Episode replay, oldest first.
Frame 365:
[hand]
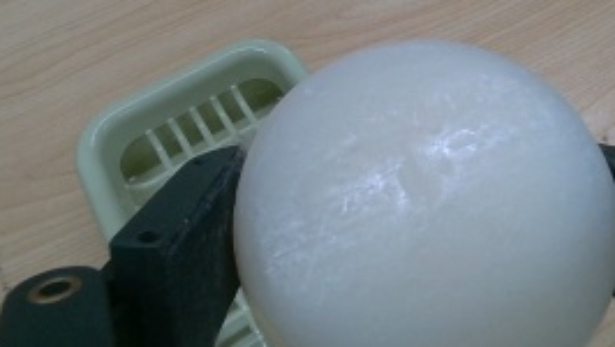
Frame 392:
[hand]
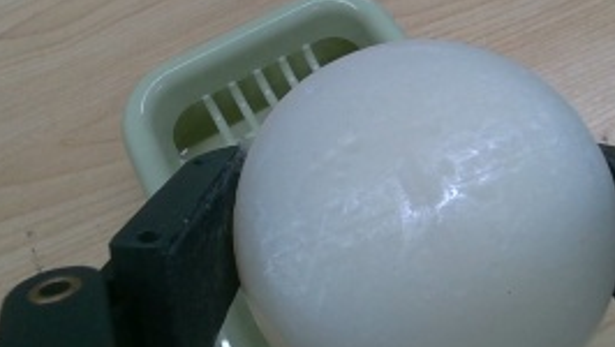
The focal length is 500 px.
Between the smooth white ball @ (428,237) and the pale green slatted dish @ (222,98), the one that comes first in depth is the smooth white ball.
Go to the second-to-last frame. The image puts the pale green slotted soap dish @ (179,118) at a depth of 192 millimeters.
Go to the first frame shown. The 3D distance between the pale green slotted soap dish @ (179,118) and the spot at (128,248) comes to 129 millimeters.
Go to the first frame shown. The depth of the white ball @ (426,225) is 68 millimeters.
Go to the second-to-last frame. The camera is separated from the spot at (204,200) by 80 millimeters.
